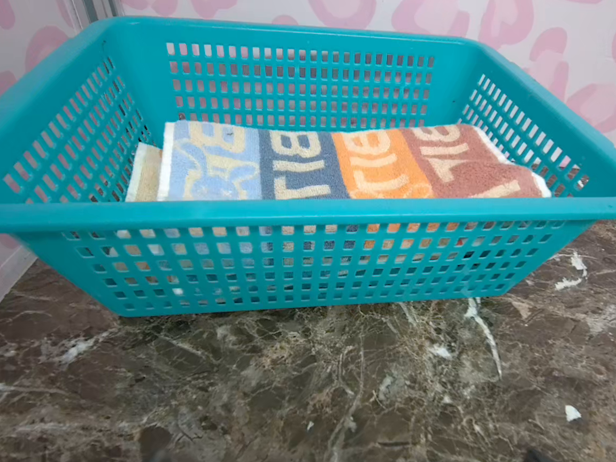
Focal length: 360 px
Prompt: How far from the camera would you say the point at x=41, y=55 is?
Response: Depth: 14.3 inches.

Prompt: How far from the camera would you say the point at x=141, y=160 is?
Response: Depth: 12.0 inches.

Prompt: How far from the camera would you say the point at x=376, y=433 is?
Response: Depth: 7.4 inches.

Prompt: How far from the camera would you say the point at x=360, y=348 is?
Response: Depth: 8.9 inches.

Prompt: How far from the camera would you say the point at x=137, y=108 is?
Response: Depth: 13.6 inches.

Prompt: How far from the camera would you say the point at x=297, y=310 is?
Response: Depth: 9.8 inches.

